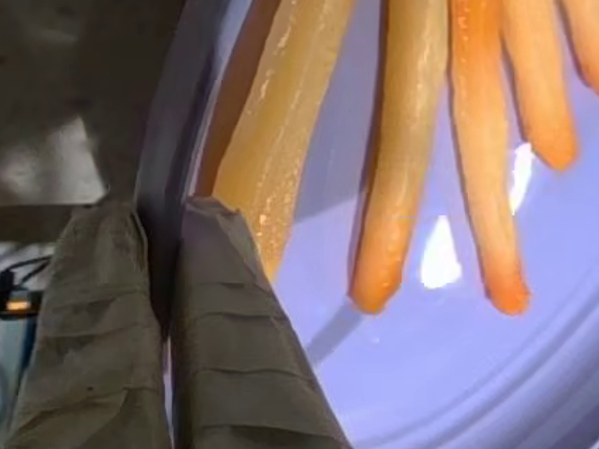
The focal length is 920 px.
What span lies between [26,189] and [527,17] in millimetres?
105

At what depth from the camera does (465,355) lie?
23.5cm

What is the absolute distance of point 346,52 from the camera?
176mm

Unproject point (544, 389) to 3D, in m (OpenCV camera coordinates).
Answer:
(0.059, 0.042, 0.252)

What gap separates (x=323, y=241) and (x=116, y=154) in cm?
4.8

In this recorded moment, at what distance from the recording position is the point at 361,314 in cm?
20.6

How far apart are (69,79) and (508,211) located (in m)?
0.098

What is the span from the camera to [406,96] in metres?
0.184

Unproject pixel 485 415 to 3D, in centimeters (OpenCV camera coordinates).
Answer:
(4.4, 4.8, 24.4)

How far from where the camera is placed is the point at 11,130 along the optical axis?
180mm

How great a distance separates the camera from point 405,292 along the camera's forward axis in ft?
0.701

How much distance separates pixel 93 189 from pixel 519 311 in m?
0.106

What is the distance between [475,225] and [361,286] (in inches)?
1.29

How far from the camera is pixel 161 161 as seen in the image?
0.123 meters

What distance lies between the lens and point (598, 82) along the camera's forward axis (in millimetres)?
223

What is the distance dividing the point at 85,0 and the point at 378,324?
9.3 cm

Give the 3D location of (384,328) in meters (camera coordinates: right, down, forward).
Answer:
(0.017, 0.023, 0.213)

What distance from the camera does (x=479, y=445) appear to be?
243 mm
